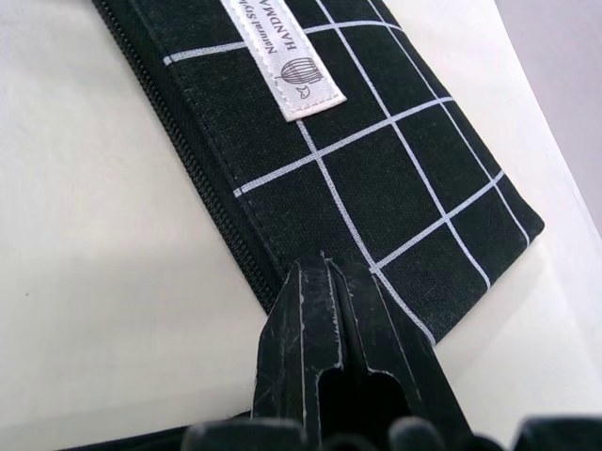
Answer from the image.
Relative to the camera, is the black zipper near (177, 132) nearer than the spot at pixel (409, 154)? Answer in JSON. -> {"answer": true}
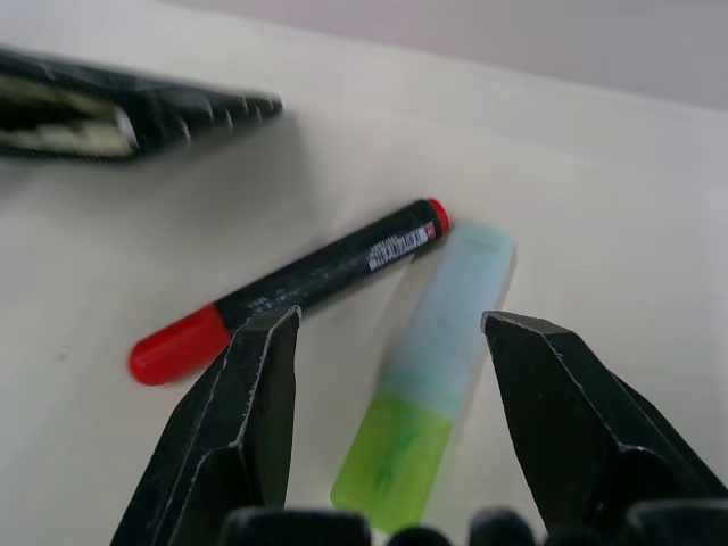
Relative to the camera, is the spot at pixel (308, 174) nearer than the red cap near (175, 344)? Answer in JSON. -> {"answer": false}
